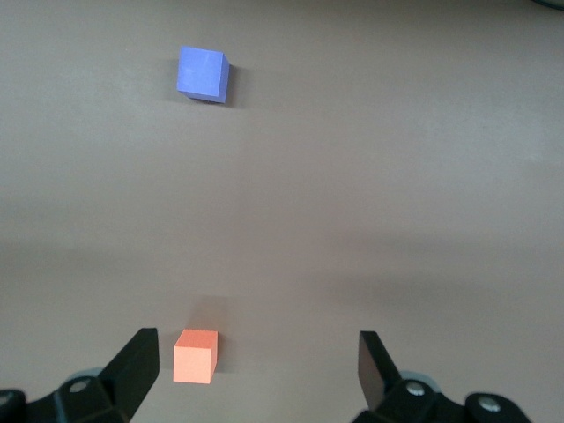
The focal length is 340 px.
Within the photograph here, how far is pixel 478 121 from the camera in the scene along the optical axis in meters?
0.55

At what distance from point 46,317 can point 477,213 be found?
30.13 inches

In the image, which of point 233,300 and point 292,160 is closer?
point 292,160

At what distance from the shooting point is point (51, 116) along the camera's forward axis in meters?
0.53

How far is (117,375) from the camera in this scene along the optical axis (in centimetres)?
11.3

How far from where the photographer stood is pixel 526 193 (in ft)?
1.86

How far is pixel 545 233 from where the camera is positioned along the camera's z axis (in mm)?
580

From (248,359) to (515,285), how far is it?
49.2cm

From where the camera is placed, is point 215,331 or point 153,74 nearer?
point 153,74

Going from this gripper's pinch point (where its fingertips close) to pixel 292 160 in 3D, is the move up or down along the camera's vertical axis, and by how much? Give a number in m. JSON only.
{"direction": "up", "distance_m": 0.144}

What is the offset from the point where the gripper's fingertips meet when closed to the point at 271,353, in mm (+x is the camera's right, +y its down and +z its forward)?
(-12, 193, 446)

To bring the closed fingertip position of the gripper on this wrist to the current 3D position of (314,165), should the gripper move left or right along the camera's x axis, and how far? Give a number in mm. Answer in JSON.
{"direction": "right", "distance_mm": 59}

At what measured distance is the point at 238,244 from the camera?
1.885ft

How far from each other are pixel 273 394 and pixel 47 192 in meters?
0.53

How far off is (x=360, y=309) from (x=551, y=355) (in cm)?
36.6

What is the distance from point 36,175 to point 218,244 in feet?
1.03

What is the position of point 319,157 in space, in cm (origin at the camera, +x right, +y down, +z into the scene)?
(5.7, -9.0, 55.2)

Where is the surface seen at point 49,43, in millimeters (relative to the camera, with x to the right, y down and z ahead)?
(-358, -259, 516)

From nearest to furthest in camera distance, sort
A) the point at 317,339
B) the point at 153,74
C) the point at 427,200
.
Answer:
the point at 153,74 → the point at 427,200 → the point at 317,339

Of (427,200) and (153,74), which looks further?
(427,200)

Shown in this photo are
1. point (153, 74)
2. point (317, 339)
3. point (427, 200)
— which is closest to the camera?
point (153, 74)

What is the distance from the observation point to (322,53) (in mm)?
525

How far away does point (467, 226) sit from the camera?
1.887 feet

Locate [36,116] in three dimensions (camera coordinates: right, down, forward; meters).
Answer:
(-0.392, -0.152, 0.534)

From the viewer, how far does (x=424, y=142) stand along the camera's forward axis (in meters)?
0.55

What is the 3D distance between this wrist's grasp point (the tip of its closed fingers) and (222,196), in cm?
41.6

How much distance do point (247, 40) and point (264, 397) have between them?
2.015 ft
